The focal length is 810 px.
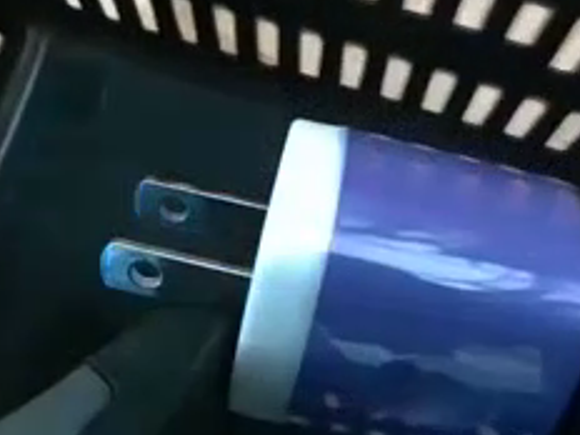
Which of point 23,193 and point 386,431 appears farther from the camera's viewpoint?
point 23,193

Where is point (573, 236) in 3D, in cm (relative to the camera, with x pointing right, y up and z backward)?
(3.0, -0.2, -8.5)

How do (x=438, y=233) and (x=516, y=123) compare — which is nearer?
(x=438, y=233)

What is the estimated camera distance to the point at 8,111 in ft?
0.47

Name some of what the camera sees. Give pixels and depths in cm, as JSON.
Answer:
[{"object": "lavender plug block", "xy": [423, 323], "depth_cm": 8.1}]

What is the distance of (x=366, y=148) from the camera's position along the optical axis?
0.296 ft

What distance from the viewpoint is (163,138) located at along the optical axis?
0.14 metres

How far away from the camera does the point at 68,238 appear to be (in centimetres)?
13.9

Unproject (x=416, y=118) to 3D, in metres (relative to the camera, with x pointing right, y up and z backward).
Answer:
(0.021, 0.017, -0.135)

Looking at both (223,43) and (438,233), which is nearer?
(438,233)

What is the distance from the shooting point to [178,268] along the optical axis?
0.10 metres

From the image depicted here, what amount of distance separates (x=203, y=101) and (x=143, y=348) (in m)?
0.07

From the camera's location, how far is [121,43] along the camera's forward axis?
14.1 centimetres

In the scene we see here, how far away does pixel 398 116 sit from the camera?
135mm

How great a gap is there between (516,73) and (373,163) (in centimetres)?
3.6

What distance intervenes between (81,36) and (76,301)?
4.6 centimetres

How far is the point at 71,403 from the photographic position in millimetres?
67

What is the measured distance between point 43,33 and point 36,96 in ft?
0.04
